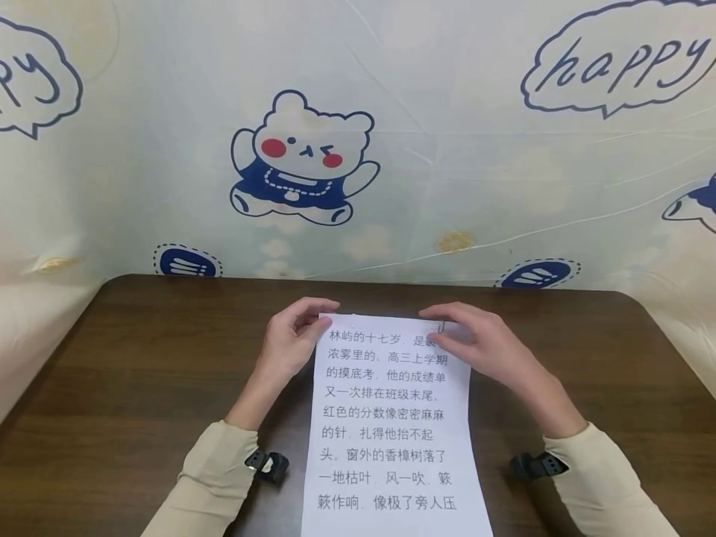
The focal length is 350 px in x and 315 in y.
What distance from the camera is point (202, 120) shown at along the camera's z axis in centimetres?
39.7

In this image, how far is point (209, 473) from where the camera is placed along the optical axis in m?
0.318

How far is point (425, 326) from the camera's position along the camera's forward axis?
48.2 cm

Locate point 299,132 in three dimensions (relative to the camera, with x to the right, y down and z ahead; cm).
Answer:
(-6.7, -17.4, 40.3)

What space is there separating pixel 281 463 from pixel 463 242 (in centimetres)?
42.4

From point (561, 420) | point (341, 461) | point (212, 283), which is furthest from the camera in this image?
point (212, 283)

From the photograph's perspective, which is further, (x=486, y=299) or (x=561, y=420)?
(x=486, y=299)

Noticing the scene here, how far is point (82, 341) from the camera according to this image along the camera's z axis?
0.543 meters

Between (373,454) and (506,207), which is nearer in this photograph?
(373,454)

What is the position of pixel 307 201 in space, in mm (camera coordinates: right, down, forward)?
(-72, -104, 492)

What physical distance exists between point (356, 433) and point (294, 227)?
332 mm

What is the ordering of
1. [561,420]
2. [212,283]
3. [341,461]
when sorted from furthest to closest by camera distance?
[212,283], [341,461], [561,420]

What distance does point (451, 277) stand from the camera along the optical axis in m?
0.663

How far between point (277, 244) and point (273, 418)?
0.292 m

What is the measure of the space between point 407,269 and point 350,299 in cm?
12.9

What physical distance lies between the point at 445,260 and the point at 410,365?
0.226 m

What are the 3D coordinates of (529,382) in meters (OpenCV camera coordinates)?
(0.181, 0.134, 0.375)

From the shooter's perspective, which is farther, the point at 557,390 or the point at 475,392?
the point at 475,392

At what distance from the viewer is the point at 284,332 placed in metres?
0.411

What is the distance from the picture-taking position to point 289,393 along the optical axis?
0.533 metres

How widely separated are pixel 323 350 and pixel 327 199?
0.757 ft

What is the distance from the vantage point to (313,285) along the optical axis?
2.282ft

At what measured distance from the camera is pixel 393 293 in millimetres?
695
